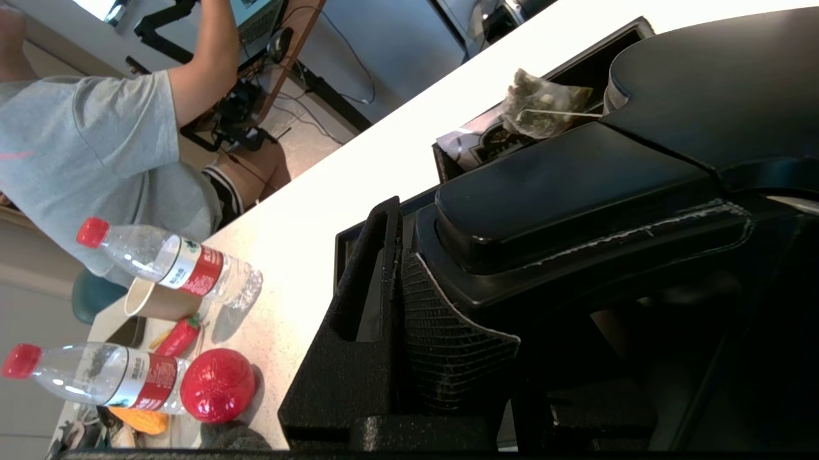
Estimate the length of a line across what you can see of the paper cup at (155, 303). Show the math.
Actual size ≈ 10.1 cm
Endpoints: (127, 295), (194, 315)
Apparent size = √((194 − 127)² + (315 − 295)²) = 70 px
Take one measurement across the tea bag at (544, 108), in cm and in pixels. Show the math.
Actual size ≈ 4.8 cm
Endpoints: (506, 97), (578, 118)
Apparent size = √((578 − 506)² + (118 − 97)²) = 75 px
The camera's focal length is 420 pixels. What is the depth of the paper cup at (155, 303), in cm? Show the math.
Depth = focal length × actual size ÷ apparent size = 420 × 10.1 ÷ 70 = 60.6 cm
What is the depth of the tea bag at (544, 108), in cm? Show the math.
Depth = focal length × actual size ÷ apparent size = 420 × 4.8 ÷ 75 = 26.9 cm
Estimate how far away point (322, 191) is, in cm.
58.6
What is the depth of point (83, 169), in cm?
79.0
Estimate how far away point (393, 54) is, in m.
1.74
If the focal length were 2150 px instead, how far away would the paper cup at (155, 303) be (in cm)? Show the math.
Depth = focal length × actual size ÷ apparent size = 2150 × 10.1 ÷ 70 = 310.2 cm
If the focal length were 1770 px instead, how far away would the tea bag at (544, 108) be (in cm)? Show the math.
Depth = focal length × actual size ÷ apparent size = 1770 × 4.8 ÷ 75 = 113.3 cm
